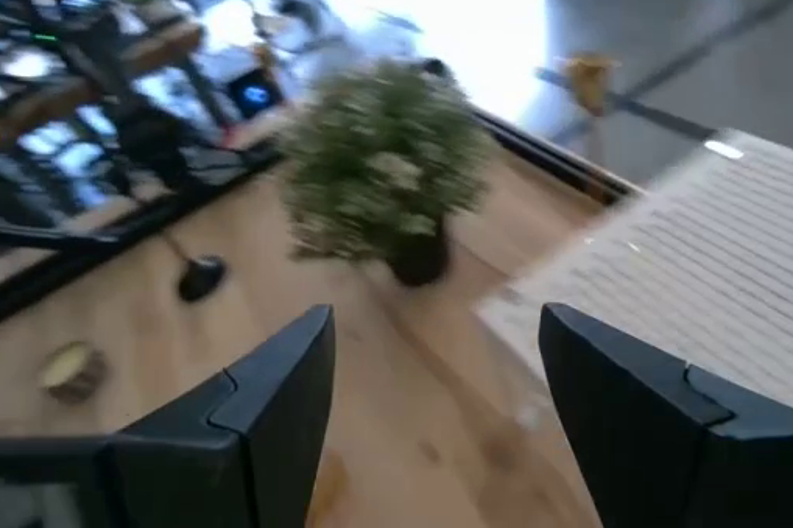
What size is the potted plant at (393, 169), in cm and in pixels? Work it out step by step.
Physical size ≈ 17.1 cm
Opposite edges: (278, 139), (481, 193)
Size in the image = √((481 − 278)² + (193 − 139)²) = 210 px
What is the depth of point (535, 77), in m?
2.470
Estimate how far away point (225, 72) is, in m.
2.296
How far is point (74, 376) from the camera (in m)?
0.513
